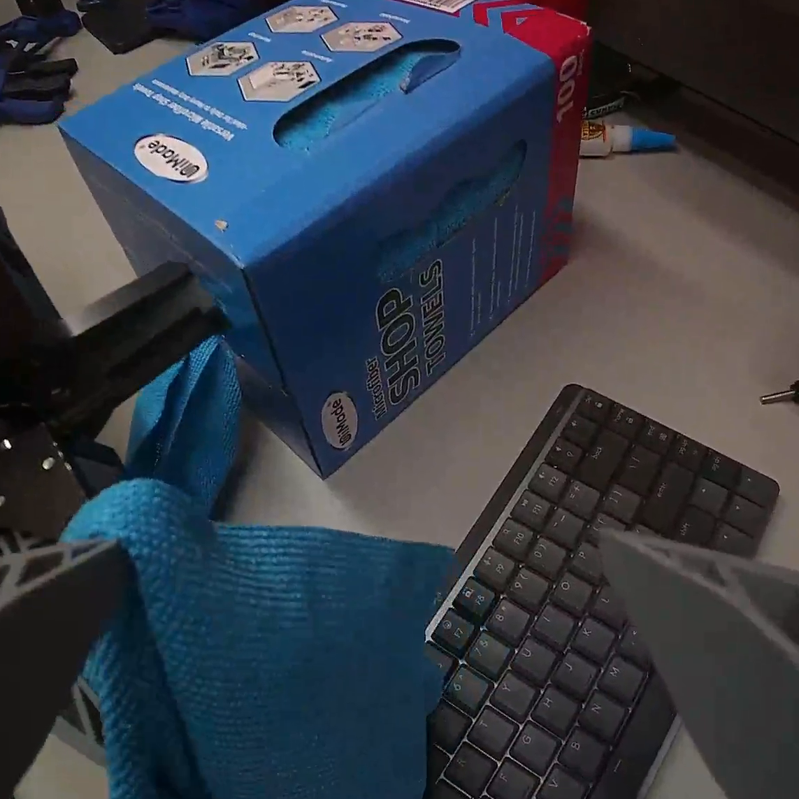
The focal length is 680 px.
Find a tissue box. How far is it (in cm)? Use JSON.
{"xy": [357, 163], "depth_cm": 30.2}
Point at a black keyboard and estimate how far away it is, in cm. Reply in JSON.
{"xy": [556, 721], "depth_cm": 28.9}
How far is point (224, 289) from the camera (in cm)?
31.0
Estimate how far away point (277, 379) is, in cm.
33.6
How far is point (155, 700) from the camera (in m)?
0.127
